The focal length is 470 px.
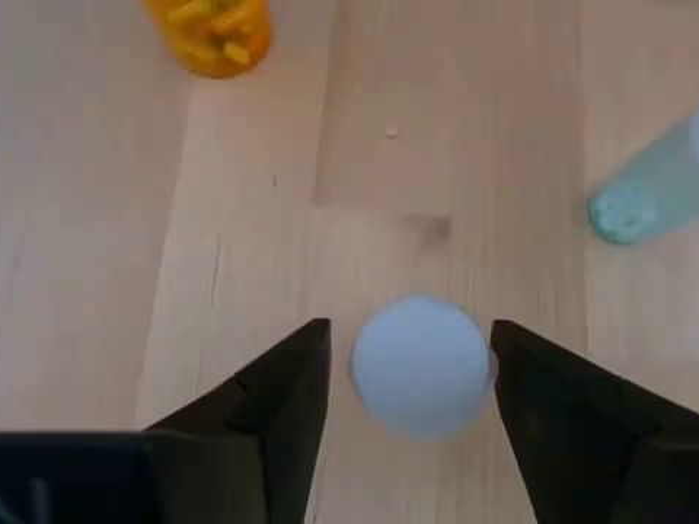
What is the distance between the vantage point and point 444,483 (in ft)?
0.446

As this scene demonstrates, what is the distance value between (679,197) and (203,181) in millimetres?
140

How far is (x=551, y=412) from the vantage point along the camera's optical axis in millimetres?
74

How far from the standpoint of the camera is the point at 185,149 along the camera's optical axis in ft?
0.530

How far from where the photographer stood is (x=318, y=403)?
0.097m

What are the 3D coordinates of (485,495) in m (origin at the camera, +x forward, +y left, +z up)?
(0.135, -0.040, -0.069)

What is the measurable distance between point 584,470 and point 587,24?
174mm

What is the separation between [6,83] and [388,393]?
171 millimetres

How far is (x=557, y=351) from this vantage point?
0.087 m

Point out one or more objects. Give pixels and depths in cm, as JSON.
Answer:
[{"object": "white cap", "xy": [423, 364], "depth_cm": 9.7}]

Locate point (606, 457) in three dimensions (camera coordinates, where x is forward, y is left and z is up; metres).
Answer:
(0.060, -0.033, -0.026)

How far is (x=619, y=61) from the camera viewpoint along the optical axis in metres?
0.172

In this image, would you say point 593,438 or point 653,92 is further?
point 653,92

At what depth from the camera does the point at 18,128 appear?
163 millimetres

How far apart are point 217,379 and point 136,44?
0.123m

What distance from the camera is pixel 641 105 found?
16.8 centimetres

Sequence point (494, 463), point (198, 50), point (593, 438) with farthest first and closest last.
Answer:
point (198, 50) → point (494, 463) → point (593, 438)

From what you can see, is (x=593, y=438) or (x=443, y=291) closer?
(x=593, y=438)
